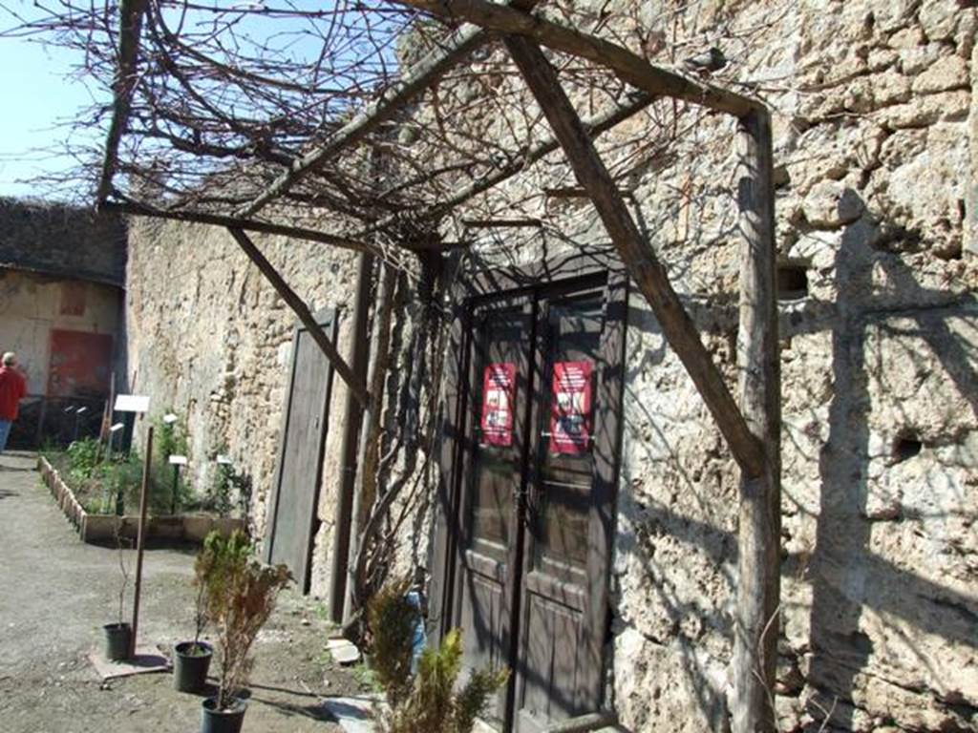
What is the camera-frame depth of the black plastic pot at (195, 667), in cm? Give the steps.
Opposite edges: (193, 640), (193, 693)
Physical size parallel to the image plane ≈ 25.6 cm
Size in the image = 693 - 640 = 53 px
Focal length ≈ 900 px
Distance from the camera = focal length · physical size / size in the image = 900 · 25.6 / 53 = 434.7 cm
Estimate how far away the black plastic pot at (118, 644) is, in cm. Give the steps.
Opposite edges: (116, 622), (116, 662)
Physical size parallel to the image plane ≈ 20.9 cm
Size in the image = 662 - 622 = 40 px
Distance from the camera = focal length · physical size / size in the image = 900 · 20.9 / 40 = 470.2 cm
